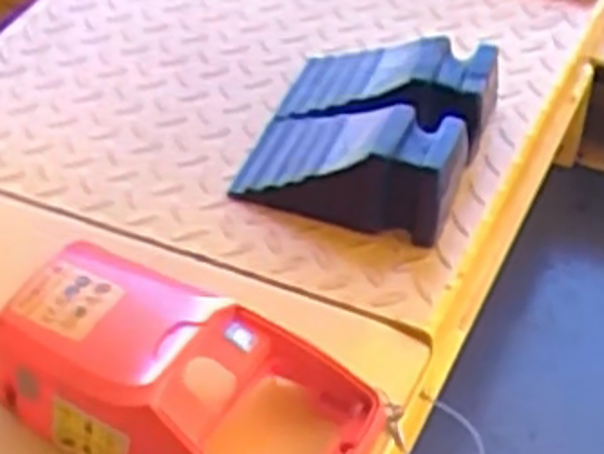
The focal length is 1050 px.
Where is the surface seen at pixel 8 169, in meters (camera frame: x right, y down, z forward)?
(-0.240, -0.047, 0.884)

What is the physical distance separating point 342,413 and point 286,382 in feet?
0.151

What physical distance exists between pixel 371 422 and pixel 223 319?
4.51 inches

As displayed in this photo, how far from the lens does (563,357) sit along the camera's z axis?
960 millimetres

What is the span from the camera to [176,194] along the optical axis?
84.9 centimetres

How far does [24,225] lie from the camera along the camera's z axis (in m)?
0.836

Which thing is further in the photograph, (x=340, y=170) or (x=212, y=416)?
(x=340, y=170)

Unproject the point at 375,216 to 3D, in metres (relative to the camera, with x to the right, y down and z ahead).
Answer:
(0.056, -0.008, 0.800)

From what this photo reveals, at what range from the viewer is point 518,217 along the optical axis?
0.864 m

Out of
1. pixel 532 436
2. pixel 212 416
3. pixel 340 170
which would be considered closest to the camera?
pixel 212 416

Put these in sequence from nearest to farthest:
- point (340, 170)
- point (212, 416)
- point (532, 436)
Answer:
1. point (212, 416)
2. point (340, 170)
3. point (532, 436)

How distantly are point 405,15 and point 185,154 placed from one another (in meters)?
0.290

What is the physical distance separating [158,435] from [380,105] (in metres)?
0.334

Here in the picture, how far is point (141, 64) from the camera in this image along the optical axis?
3.267 ft

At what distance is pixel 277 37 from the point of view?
3.382 ft

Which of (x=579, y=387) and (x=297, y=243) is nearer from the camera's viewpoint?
(x=297, y=243)

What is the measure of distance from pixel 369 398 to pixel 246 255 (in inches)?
7.20

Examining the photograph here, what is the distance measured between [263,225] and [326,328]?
10.9 cm

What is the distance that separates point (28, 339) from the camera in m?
0.683

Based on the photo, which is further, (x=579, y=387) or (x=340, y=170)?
(x=579, y=387)

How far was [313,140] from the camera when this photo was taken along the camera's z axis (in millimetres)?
825

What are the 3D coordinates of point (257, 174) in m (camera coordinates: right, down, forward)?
(-0.034, -0.041, 0.835)

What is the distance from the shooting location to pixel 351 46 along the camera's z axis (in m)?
0.986
